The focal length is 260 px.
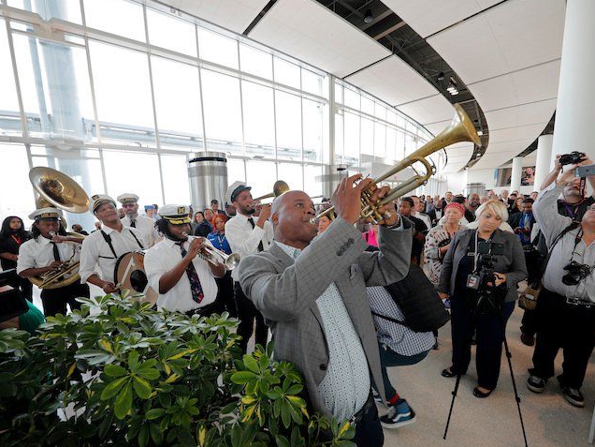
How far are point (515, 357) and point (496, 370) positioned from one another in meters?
0.91

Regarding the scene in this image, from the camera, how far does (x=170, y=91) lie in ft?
26.0

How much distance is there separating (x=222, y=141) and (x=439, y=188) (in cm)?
2587

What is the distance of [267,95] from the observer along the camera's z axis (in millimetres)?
10048

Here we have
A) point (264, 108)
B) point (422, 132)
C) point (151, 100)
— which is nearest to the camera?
point (151, 100)

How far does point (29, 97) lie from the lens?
5999 mm

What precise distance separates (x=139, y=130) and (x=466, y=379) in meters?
9.08

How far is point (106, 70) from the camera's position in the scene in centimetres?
684

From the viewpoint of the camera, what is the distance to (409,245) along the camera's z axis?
4.48 feet

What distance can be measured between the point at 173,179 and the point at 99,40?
388 cm

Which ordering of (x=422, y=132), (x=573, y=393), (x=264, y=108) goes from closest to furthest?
1. (x=573, y=393)
2. (x=264, y=108)
3. (x=422, y=132)

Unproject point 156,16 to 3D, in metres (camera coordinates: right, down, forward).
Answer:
(-4.05, -5.93, 7.41)

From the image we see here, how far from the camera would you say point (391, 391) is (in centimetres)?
222

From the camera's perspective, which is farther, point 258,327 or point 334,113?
point 334,113

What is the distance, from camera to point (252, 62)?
9.33m

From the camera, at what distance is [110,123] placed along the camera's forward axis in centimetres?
698

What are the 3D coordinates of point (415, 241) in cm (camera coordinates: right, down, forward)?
(180, 27, 398)

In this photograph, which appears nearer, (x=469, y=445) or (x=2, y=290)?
(x=2, y=290)

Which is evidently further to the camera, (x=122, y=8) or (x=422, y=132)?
(x=422, y=132)

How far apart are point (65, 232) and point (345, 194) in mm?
4234

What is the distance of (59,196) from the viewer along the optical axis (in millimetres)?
3453

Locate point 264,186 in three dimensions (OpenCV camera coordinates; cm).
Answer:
(-139, -151, 1075)

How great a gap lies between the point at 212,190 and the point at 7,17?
565 centimetres
